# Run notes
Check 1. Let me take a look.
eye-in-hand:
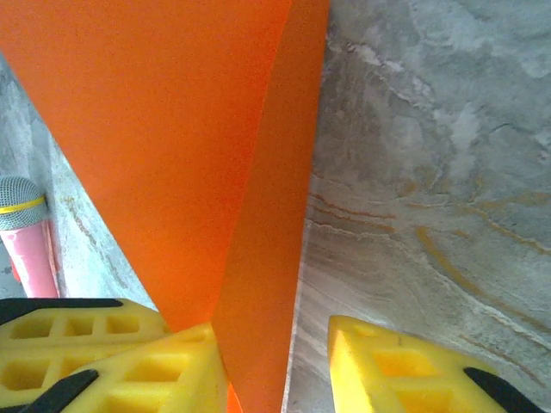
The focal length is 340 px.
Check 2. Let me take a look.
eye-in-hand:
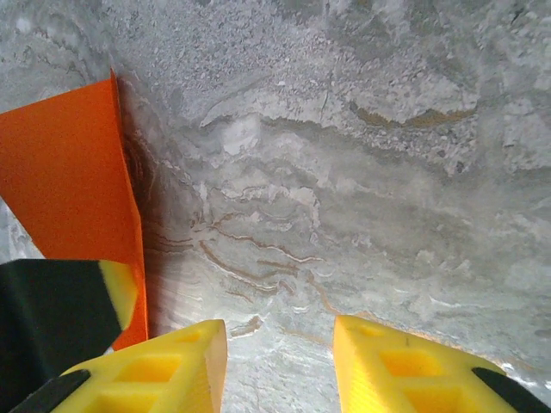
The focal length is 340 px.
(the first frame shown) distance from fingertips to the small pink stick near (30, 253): 35.6 cm.
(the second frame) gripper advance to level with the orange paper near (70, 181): 12.2 cm.
